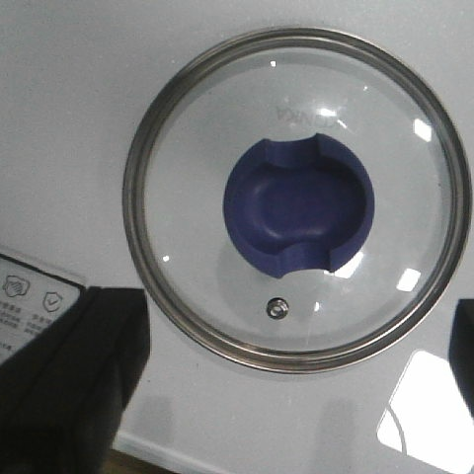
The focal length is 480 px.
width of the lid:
174 millimetres
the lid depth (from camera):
208 millimetres
